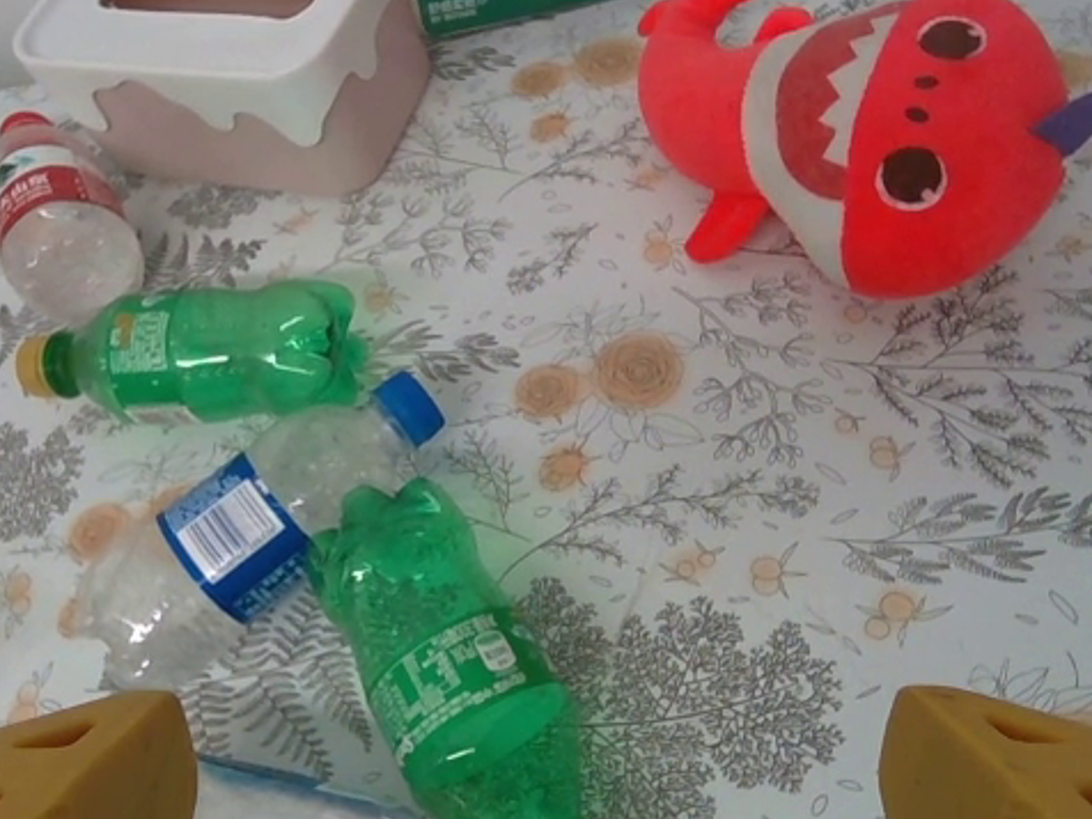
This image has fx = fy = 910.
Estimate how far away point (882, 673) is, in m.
0.318
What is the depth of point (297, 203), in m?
0.493
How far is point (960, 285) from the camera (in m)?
0.388
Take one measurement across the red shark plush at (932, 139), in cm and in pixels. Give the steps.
Real span: about 18.0 cm
Opposite edges: (651, 134), (1085, 143)
Apparent span = sqrt((1085 - 651)^2 + (143 - 134)^2) = 434 px
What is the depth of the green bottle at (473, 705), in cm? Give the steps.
Real span: about 5.7 cm
Opposite edges: (390, 752), (546, 665)
Apparent span = sqrt((546 - 390)^2 + (752 - 665)^2) = 179 px
Depth = focal length * real span / apparent span = 910 * 5.7 / 179 = 29.0 cm
